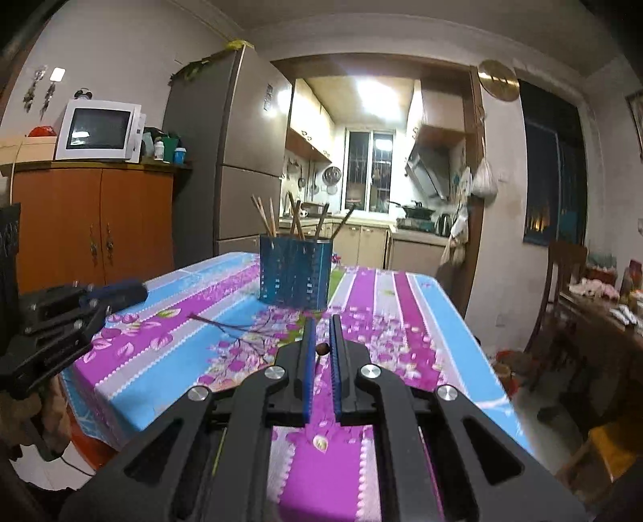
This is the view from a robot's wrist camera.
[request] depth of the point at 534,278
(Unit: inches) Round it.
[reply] 51 in
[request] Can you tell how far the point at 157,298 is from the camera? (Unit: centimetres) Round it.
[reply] 45 cm
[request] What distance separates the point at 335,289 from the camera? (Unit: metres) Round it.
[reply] 0.62 m
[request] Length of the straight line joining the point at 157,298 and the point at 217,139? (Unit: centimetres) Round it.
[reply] 85 cm
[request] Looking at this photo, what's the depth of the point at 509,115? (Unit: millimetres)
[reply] 1094 mm
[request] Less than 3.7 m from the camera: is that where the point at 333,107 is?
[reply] yes
